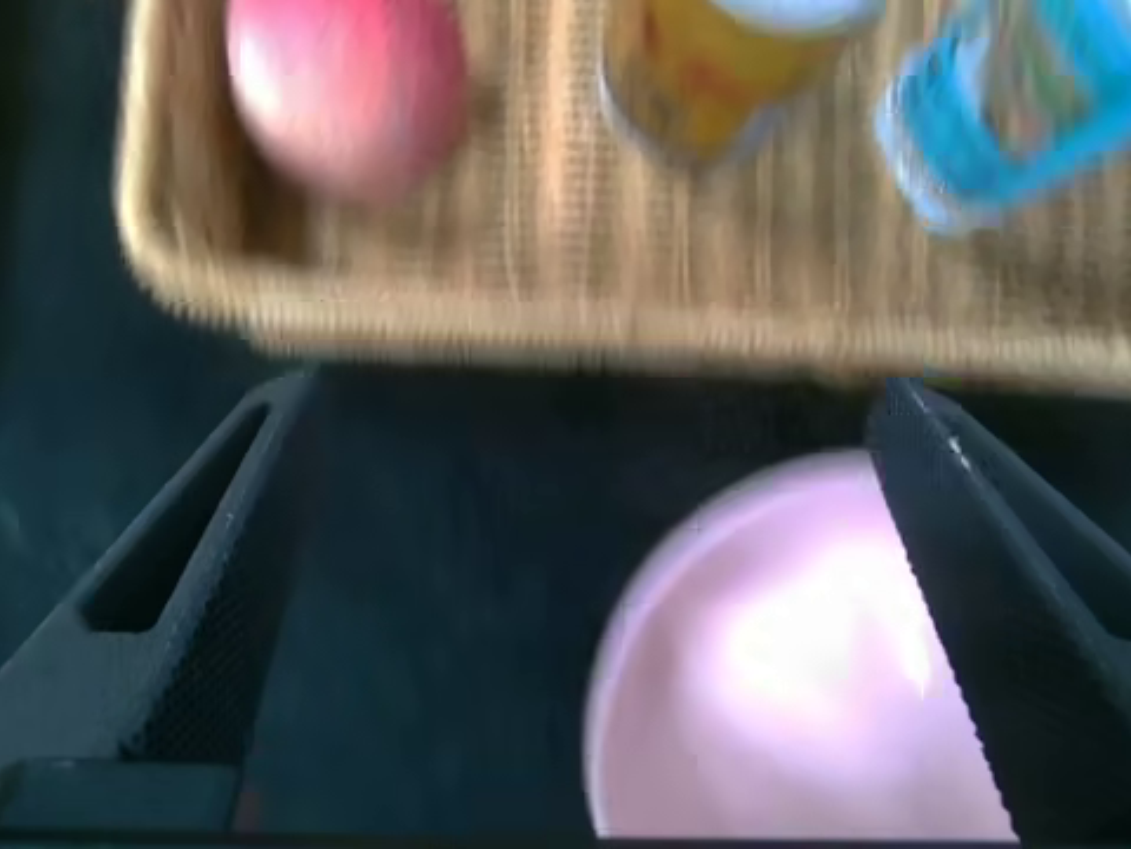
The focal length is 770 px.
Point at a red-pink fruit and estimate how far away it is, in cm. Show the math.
Location: (349, 67)
Edge pixels: (236, 101), (467, 101)
Apparent size = 467 - 236 = 231 px
Physical size: about 6.6 cm
Distance = focal length * physical size / apparent size = 770 * 6.6 / 231 = 22.0 cm
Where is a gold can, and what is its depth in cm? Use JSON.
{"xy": [712, 62], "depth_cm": 19.1}
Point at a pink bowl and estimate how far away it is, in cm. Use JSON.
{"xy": [778, 727], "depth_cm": 26.2}
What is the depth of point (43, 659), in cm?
7.5
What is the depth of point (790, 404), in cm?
26.6
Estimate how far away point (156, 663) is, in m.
0.075
